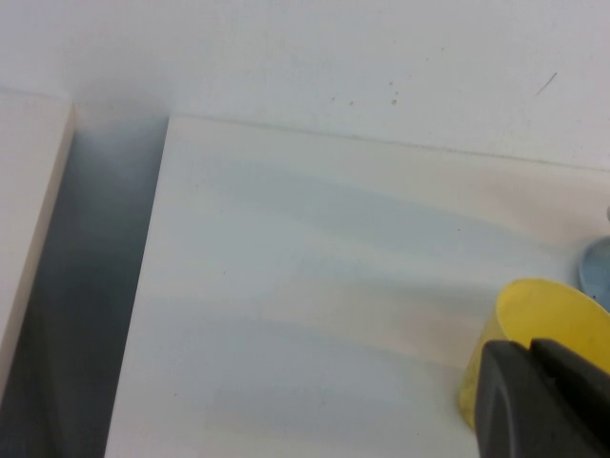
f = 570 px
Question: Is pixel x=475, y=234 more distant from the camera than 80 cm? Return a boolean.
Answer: false

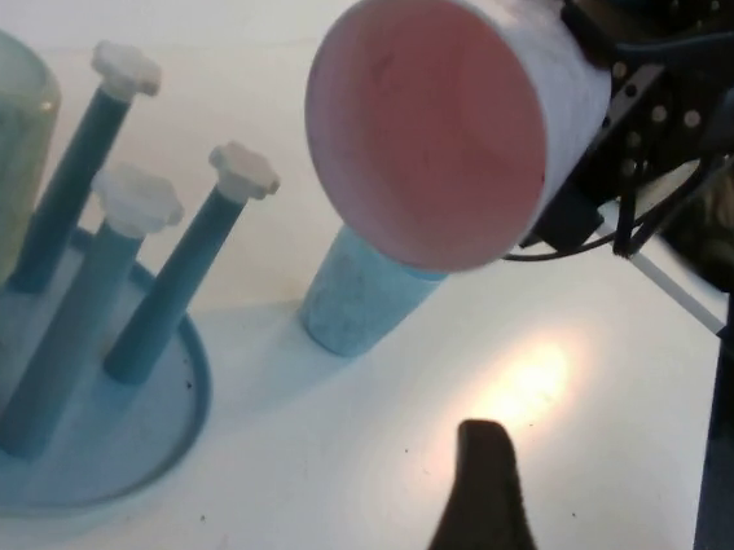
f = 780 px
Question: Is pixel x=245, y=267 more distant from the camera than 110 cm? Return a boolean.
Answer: false

